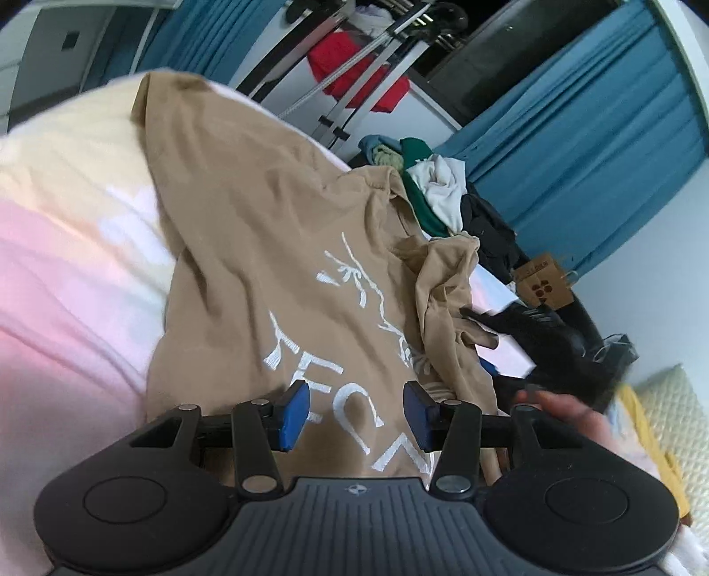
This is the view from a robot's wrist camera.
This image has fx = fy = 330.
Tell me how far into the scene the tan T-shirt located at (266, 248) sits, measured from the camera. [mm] Around 218mm.
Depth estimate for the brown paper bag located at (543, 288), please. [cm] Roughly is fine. Around 170cm.
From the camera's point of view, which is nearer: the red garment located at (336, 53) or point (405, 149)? The red garment located at (336, 53).
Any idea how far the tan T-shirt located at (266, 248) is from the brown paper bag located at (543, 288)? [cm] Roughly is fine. Around 186cm.
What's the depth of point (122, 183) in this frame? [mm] Around 171mm.
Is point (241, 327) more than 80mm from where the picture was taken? Yes.
